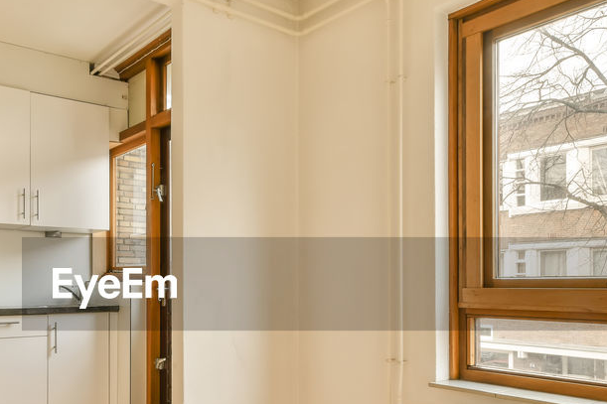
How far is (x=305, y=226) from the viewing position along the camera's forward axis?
347cm

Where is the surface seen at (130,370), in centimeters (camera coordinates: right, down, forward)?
(-130, 126, 391)

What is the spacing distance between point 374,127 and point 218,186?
881 mm

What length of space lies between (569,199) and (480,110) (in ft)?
1.90

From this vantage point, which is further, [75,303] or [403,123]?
[75,303]

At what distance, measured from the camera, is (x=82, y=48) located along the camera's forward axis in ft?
13.5

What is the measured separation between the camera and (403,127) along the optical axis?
299 centimetres

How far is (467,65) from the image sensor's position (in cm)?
292

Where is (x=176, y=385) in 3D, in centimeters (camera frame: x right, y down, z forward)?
(-69, 99, 283)

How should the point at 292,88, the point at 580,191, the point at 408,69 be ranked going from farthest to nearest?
1. the point at 292,88
2. the point at 408,69
3. the point at 580,191

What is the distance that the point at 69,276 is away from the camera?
166 inches

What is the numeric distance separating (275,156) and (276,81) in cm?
45

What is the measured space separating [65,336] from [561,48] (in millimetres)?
3352

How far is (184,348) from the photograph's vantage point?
285cm

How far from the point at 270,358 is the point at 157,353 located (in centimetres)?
111

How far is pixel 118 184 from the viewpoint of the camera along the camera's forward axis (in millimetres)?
4468

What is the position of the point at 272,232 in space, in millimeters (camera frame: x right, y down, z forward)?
(-203, 196, 3355)

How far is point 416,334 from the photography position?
110 inches

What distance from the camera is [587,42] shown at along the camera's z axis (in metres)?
2.63

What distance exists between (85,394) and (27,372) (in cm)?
49

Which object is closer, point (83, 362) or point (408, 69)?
point (408, 69)

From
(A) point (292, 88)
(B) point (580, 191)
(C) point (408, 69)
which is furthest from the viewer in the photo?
(A) point (292, 88)

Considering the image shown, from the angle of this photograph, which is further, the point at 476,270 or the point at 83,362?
the point at 83,362
